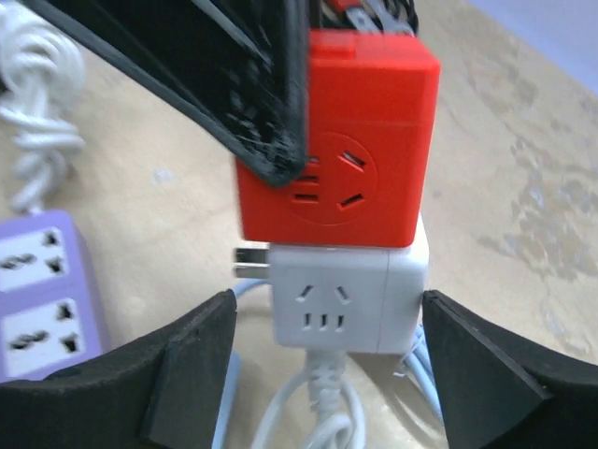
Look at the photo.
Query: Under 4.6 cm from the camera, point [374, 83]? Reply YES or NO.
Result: NO.
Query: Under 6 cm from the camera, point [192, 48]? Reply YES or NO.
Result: NO.
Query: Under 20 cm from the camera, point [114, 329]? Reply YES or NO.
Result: NO.
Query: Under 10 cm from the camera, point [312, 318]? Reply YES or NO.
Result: NO.
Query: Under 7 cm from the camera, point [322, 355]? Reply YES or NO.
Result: NO.
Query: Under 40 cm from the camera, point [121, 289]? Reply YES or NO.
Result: YES.
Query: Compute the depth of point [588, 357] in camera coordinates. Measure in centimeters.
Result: Approx. 28.7 cm.
